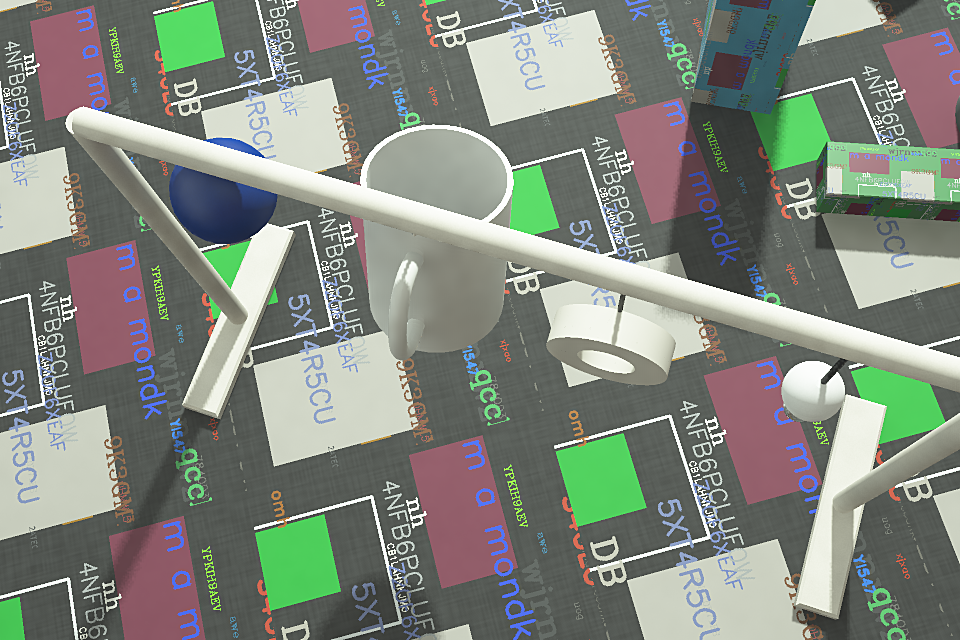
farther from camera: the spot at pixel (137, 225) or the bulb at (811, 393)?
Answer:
The spot at pixel (137, 225)
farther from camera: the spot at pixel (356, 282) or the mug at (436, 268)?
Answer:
The spot at pixel (356, 282)
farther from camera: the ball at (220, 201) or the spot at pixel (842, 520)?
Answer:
The spot at pixel (842, 520)
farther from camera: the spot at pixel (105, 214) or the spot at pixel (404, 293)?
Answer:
The spot at pixel (105, 214)
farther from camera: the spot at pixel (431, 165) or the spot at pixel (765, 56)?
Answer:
The spot at pixel (765, 56)
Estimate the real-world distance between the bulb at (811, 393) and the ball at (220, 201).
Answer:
Approximately 31.9 centimetres
